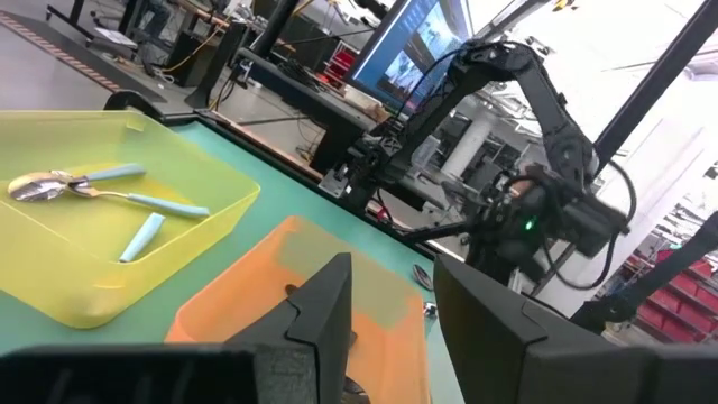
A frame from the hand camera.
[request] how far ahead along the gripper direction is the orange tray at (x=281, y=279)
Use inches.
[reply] 11.1
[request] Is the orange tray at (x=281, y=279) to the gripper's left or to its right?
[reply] left
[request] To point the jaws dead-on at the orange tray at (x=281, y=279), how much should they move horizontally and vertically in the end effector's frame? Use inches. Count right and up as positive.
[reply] (-4.2, -6.9)
